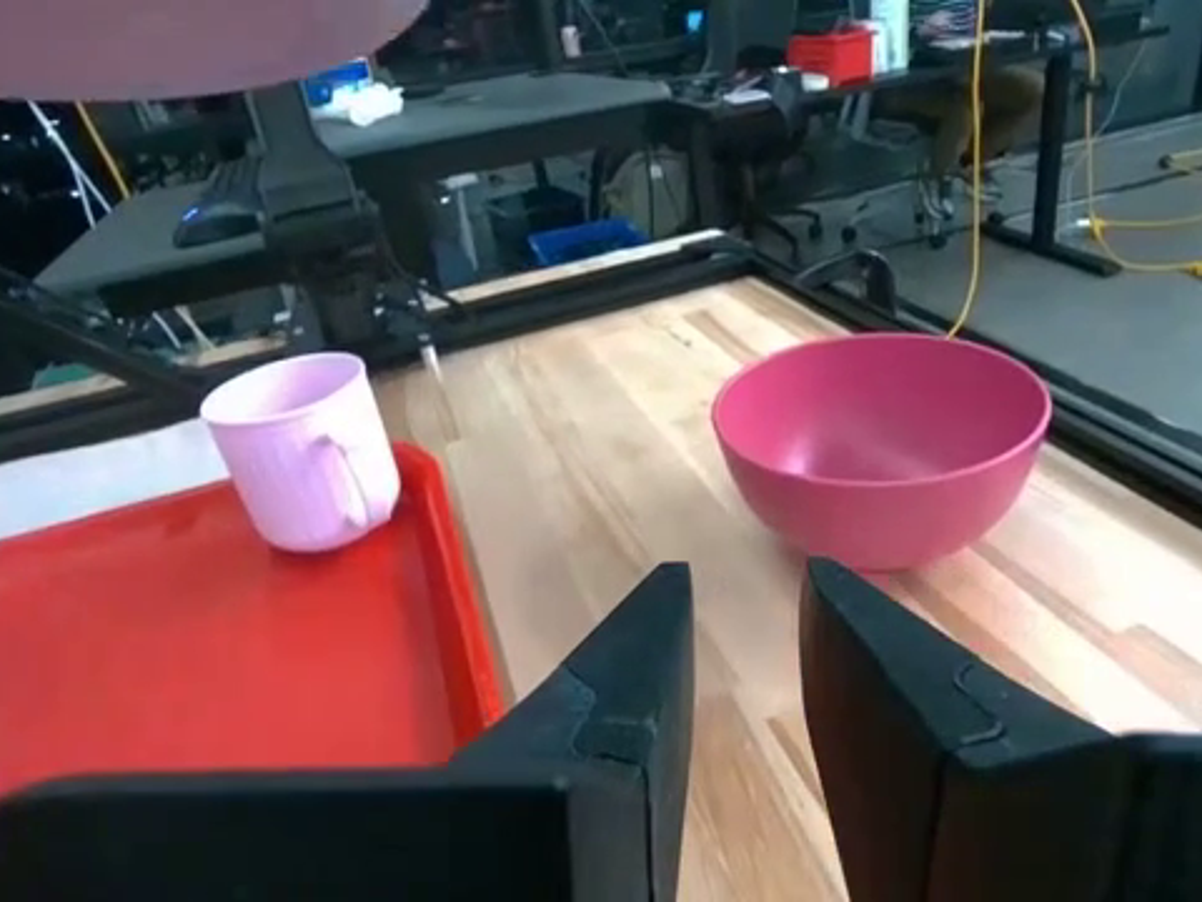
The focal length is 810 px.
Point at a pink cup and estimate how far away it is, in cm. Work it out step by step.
Location: (294, 422)
Endpoints: (235, 478), (384, 428)
Size in the image = √((384 − 235)² + (478 − 428)²) = 157 px
Physical size ≈ 7.9 cm
Distance from the camera = focal length × physical size ÷ size in the image = 810 × 7.9 ÷ 157 = 40.8 cm
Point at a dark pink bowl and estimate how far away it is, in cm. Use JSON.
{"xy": [880, 427], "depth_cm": 43.2}
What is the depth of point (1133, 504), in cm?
40.2
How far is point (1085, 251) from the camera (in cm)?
321.5
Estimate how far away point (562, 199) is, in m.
3.755
